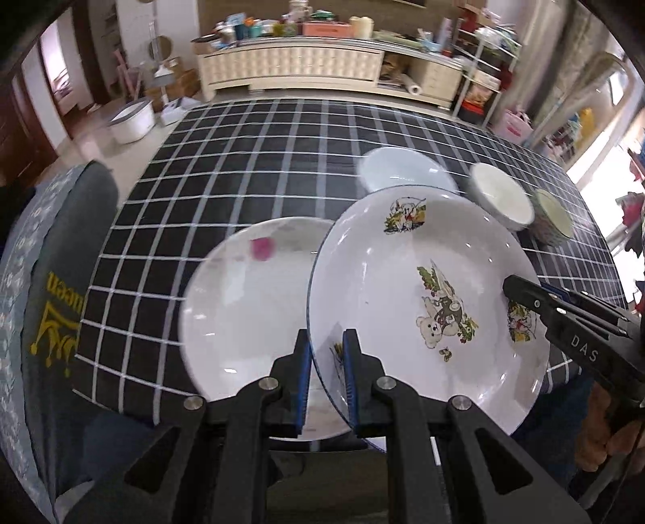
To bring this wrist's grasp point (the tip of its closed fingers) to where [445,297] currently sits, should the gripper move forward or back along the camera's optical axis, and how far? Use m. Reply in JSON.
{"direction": "forward", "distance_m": 0.025}

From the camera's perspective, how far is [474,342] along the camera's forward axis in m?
0.15

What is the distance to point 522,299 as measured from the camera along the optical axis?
0.14 meters

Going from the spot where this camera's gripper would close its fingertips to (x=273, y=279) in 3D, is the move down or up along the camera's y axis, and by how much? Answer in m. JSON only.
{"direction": "up", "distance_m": 0.027}

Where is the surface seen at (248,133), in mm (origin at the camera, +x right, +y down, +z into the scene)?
(-130, -230, 356)

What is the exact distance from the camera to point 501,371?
136mm

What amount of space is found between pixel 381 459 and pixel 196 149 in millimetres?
483

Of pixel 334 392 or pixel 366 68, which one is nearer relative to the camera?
pixel 334 392

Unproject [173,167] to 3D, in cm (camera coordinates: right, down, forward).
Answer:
(-24.1, -16.2, 31.3)

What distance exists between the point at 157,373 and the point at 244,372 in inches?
4.09

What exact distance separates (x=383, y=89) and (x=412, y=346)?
1733 mm

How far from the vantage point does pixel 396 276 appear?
157mm

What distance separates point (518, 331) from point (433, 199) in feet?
0.40

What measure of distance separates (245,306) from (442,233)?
0.563ft

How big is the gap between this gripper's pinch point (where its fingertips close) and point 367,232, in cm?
6.7

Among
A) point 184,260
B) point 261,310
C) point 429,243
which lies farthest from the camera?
point 184,260

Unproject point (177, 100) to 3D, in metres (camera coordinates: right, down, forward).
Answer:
(-0.973, -1.109, 1.110)

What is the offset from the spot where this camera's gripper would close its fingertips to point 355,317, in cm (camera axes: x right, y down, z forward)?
(1.8, -0.8, 1.0)

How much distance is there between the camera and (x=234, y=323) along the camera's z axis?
19.5 cm

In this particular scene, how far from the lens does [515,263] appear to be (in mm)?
155

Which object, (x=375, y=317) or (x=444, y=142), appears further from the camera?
(x=444, y=142)

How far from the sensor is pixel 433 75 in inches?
45.25

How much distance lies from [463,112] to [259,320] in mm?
1934

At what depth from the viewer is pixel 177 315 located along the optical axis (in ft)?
0.70

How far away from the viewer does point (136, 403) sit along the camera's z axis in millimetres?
165

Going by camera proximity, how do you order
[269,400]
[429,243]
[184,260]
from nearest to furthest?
[269,400] → [429,243] → [184,260]

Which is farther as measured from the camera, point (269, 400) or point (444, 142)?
point (444, 142)
